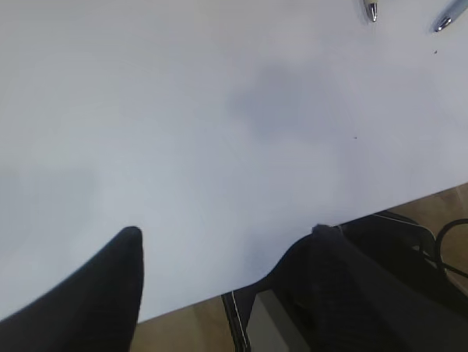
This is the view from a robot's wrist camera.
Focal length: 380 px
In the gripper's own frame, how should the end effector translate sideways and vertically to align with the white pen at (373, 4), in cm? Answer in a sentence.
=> It's 14.1 centimetres right and 7.2 centimetres up in the gripper's frame.
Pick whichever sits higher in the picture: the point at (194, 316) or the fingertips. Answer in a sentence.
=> The fingertips are higher in the picture.
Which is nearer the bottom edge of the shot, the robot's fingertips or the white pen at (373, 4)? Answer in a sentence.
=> The robot's fingertips are closer to the bottom edge than the white pen at (373, 4).
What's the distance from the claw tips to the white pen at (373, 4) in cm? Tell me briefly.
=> 33.0 centimetres.
